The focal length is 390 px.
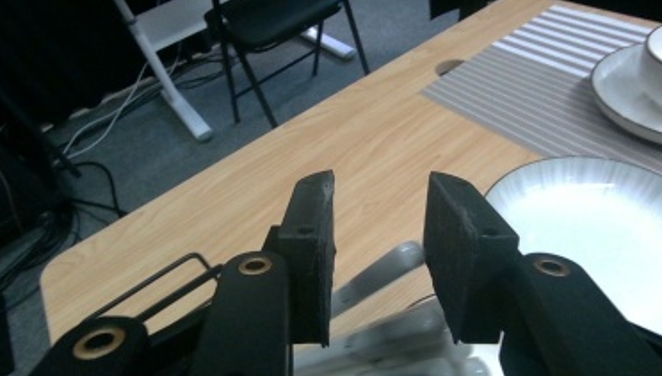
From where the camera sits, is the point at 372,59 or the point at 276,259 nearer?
the point at 276,259

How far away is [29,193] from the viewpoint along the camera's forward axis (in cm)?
125.0

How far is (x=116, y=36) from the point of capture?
1.796 m

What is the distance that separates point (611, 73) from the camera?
1.415ft

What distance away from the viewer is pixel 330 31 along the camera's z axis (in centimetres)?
199.3

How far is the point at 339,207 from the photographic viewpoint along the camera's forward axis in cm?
39.9

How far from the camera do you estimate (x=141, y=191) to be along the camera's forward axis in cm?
144.9

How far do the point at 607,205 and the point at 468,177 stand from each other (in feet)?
0.402

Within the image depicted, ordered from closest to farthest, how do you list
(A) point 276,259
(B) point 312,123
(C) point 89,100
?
1. (A) point 276,259
2. (B) point 312,123
3. (C) point 89,100

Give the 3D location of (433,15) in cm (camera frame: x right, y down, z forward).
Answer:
(41.3, -69.4, 154.5)

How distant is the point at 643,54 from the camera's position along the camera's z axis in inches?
14.58

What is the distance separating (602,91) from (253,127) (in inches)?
51.72

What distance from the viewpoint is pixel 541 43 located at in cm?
53.1

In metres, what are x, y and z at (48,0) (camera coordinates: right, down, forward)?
(-1.133, -0.752, 1.600)

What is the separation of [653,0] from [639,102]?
113.4cm

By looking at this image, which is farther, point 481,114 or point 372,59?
point 372,59

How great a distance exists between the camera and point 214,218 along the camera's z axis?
42.5cm

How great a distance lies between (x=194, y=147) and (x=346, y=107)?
3.909 ft

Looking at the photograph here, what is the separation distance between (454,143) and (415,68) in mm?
170

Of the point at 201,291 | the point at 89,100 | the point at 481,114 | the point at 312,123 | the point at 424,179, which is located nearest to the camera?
the point at 201,291

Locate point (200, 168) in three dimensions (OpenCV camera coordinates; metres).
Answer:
(-0.488, -0.073, 1.468)

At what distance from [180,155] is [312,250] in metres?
1.585

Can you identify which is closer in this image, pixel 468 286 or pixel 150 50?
pixel 468 286
